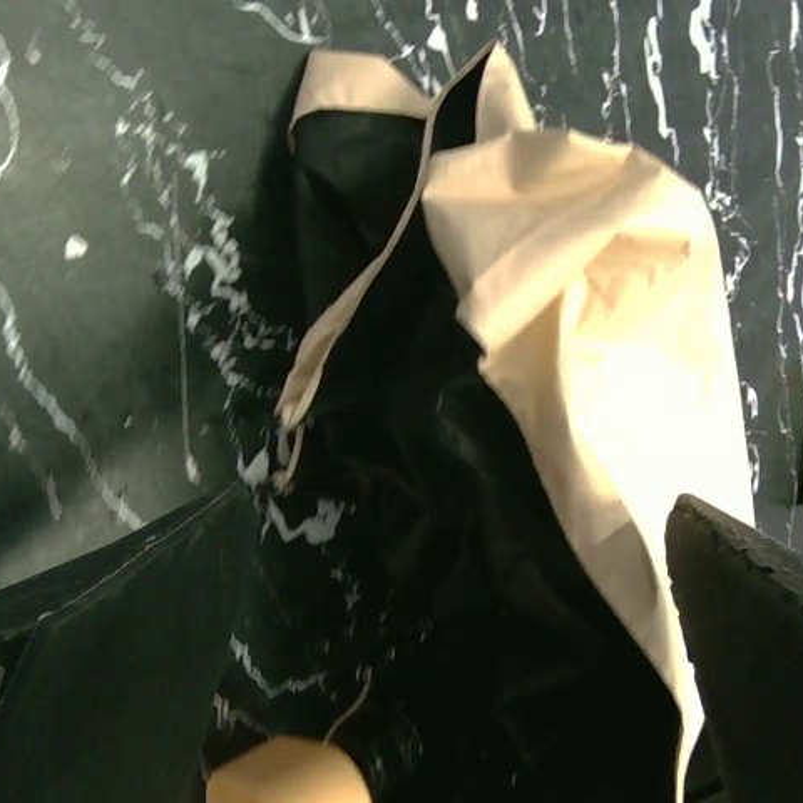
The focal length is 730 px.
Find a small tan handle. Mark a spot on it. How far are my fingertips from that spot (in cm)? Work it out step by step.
Where the fingertips would meet: pixel (452, 495), depth ≈ 14.9 cm
Small tan handle: pixel (296, 770), depth ≈ 17.8 cm
Forward = object depth - fingertip depth = 17.8 - 14.9 = 2.9 cm
Right of the fingertips ≈ -3.9 cm
Down from the fingertips ≈ 7.2 cm
Distance = √(forward² + right² + down²) = √(2.9² + (-3.9)² + 7.2²) = 8.7 cm
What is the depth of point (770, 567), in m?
0.096
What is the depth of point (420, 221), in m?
0.169
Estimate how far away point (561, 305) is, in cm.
14.2
